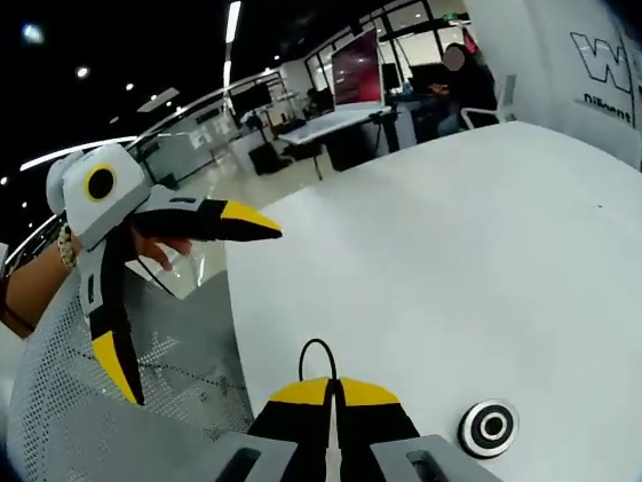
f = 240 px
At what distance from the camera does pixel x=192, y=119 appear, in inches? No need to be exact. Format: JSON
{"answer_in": 149}
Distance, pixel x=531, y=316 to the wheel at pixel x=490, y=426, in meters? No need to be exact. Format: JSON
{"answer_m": 0.11}
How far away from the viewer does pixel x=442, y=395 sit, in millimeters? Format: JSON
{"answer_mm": 134}
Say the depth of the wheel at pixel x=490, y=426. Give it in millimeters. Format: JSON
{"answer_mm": 88}
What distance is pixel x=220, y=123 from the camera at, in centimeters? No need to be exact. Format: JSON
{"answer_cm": 398}
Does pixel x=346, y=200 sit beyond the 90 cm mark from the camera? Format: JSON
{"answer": false}
